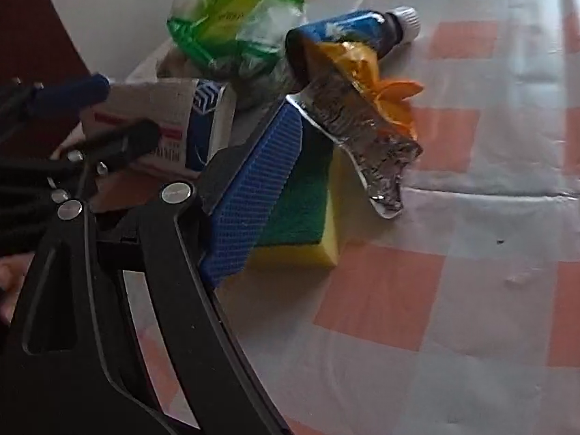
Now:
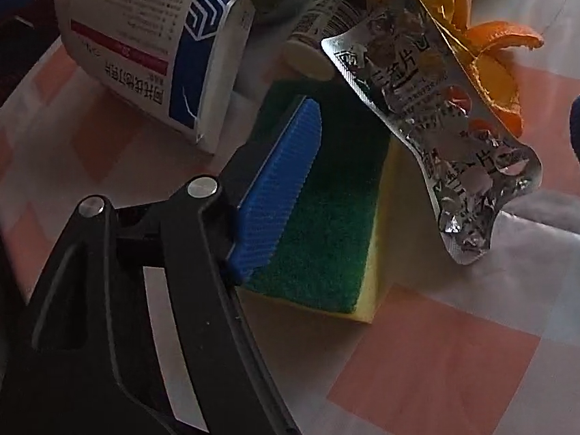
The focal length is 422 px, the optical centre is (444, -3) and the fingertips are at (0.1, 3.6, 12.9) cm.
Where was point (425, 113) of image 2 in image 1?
[352, 132]
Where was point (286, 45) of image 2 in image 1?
[260, 116]
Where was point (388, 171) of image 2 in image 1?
[335, 168]
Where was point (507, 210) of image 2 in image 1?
[412, 187]
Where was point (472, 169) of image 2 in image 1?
[385, 163]
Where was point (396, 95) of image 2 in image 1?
[334, 126]
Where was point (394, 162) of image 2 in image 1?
[338, 166]
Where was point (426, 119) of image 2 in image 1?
[353, 135]
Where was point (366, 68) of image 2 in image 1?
[314, 111]
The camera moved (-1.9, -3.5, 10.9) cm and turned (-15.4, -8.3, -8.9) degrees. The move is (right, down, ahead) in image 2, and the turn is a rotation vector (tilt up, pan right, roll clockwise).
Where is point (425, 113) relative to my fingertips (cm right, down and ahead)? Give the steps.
Match in image 1: (352, 132)
Lens distortion: small
With the camera's turn undone = (352, 132) rotated by (15.4, 8.3, 8.9) degrees = (407, 3)
Disparity in y = 3 - 113 = -110 px
Pixels from centre = 3 - (-3) = 6 px
Depth = (focal length * move down - pixels from centre * move ahead) / disparity = (422 * (-3.5) - 6 * 10.9) / (-110) = (-1477 - 65.4) / (-110) = -1542.4 / (-110) = 14.0 cm
Right of the camera = (x - centre x) * depth / focal length = (425 - 444) * 14.0 / 422 = -0.6 cm
Down from the camera = (y - centre y) * depth / focal length = (113 - (-3)) * 14.0 / 422 = 3.8 cm
From the fingertips = (right, down, depth) - fingertips = (-0.6, 3.8, 14.0) - (0.1, 3.6, 12.9) = (-0.7, 0.2, 1.1) cm
Would closing now pinch that exact spot? maybe
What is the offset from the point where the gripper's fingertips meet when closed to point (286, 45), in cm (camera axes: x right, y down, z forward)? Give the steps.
Match in image 1: (260, 116)
Lens distortion: too large to triangulate
Estimated depth ≈ 18.9 cm
Right of the camera ≈ -7.5 cm
Down from the camera ≈ 2.3 cm
From the fingertips = (right, down, depth) - fingertips = (-7.5, 2.3, 18.9) - (0.1, 3.6, 12.9) = (-7.6, -1.3, 6.0) cm
Would closing now pinch that exact spot? no
